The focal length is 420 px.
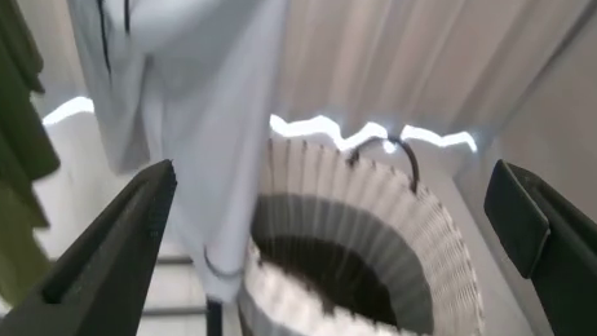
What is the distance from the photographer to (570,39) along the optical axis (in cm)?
132.4

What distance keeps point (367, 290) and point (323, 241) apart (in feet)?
0.54

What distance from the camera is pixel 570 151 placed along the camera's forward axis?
1.25m

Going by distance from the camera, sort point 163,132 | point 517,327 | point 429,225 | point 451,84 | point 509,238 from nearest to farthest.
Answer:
point 509,238 < point 163,132 < point 429,225 < point 517,327 < point 451,84

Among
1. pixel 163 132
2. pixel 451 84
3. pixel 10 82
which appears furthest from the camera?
pixel 451 84

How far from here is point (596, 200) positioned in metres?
1.14

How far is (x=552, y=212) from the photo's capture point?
156 millimetres

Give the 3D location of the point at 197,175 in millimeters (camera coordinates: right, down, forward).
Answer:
(-141, 10, 581)

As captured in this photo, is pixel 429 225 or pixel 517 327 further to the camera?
pixel 517 327

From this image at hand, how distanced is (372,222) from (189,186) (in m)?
0.48

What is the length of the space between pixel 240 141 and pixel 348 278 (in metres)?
0.69

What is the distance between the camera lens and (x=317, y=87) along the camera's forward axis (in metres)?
1.46

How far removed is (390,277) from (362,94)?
751 mm

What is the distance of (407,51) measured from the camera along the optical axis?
55.20 inches

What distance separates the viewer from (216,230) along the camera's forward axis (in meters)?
0.60

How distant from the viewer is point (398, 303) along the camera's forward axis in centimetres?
94.8

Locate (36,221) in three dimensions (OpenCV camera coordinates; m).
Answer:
(-0.349, 0.072, 0.550)

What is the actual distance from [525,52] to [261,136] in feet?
4.64

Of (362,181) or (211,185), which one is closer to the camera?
(211,185)

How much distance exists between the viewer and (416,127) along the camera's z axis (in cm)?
169.6

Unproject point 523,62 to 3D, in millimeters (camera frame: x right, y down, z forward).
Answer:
(835, -389, 1535)

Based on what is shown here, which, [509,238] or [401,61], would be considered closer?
[509,238]

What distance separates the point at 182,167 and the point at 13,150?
0.681ft
